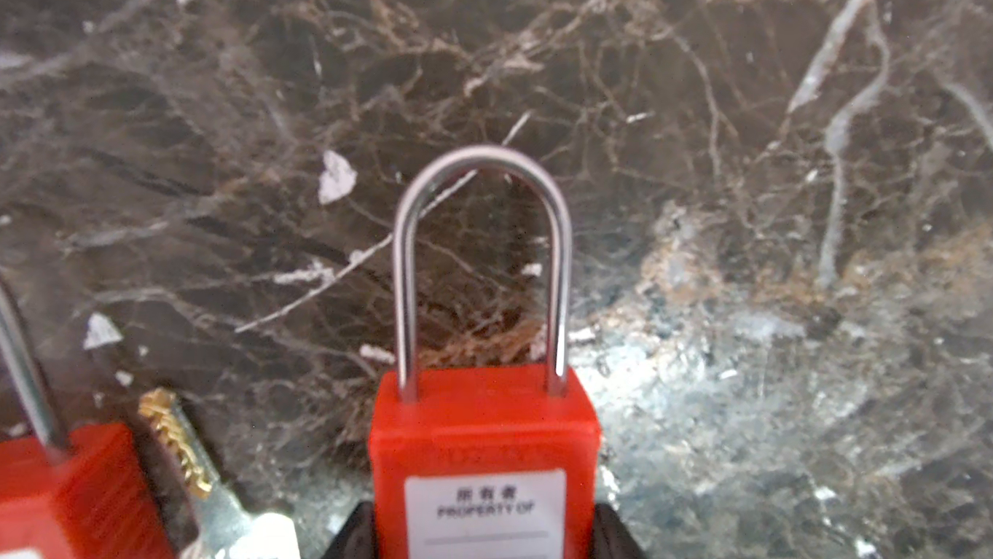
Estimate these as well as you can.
Suppose the image is cut in two down the middle and only the left piece is saved. Is the marble in the saved piece?
Answer:
no
Would cropping away the left half of the photo leave the marble in it?
Answer:
yes
With y growing downward, would a filter keeping objects whose y is smaller than the y of the silver shackle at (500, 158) keep the marble?
Answer:
yes
